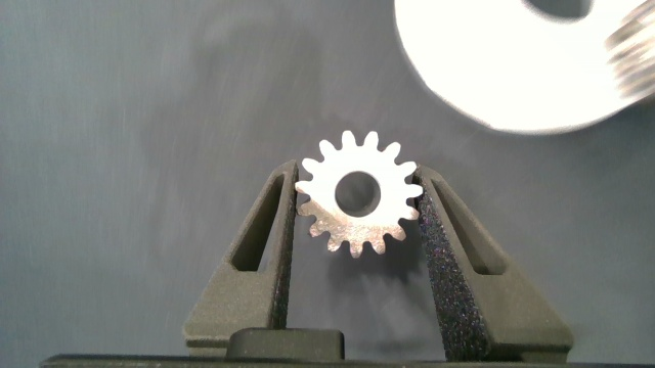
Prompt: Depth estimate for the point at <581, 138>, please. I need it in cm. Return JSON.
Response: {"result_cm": 16.3}

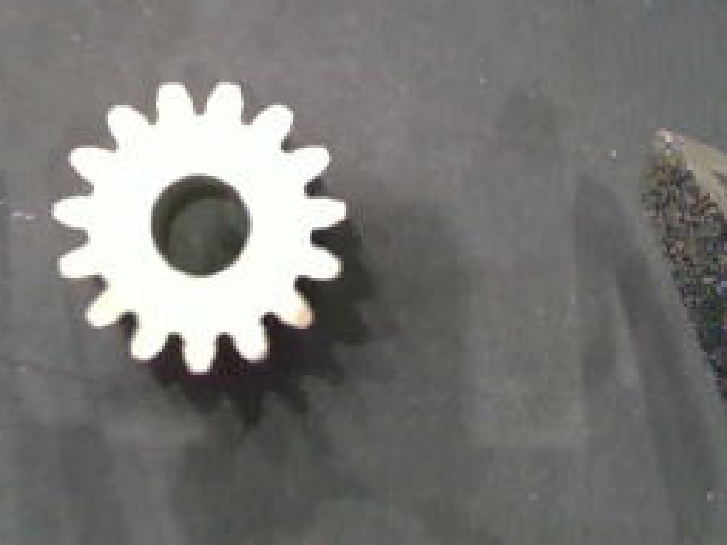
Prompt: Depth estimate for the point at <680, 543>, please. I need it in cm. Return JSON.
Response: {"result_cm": 17.1}

